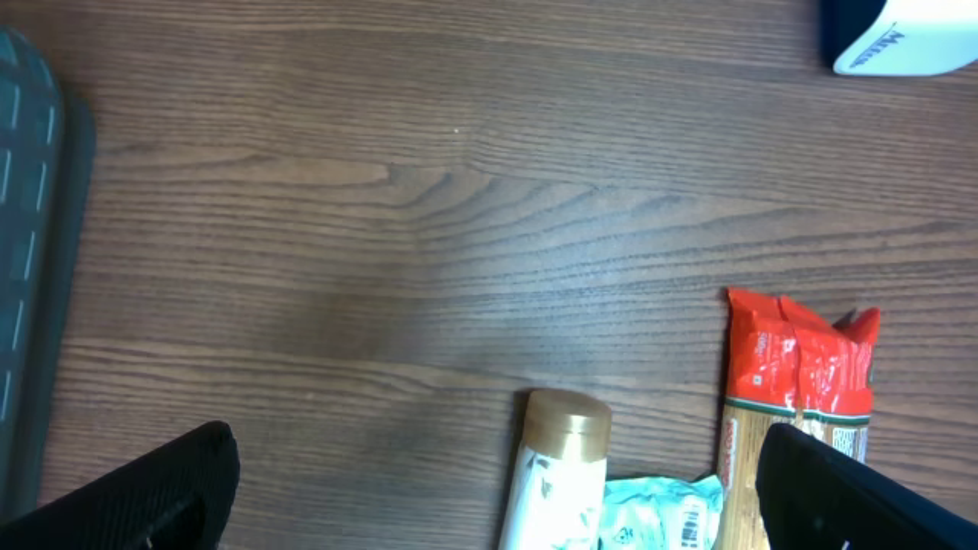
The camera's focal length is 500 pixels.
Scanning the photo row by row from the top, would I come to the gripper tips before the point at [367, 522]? yes
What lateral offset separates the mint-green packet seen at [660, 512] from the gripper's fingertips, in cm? right 9.8 cm
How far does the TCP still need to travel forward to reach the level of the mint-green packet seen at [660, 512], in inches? 4.8 in
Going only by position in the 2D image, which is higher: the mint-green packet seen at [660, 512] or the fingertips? the fingertips
